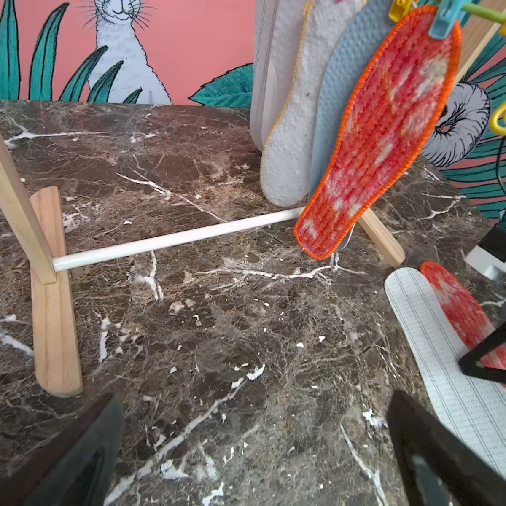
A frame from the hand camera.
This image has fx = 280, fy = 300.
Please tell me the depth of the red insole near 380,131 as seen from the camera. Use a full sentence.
The red insole near 380,131 has a depth from the camera of 24.8 centimetres.
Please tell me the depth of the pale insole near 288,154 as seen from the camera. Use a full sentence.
The pale insole near 288,154 has a depth from the camera of 34.8 centimetres.
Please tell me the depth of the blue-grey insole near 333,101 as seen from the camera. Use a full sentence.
The blue-grey insole near 333,101 has a depth from the camera of 27.8 centimetres.
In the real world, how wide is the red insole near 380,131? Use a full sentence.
The real-world width of the red insole near 380,131 is close to 7.4 centimetres.
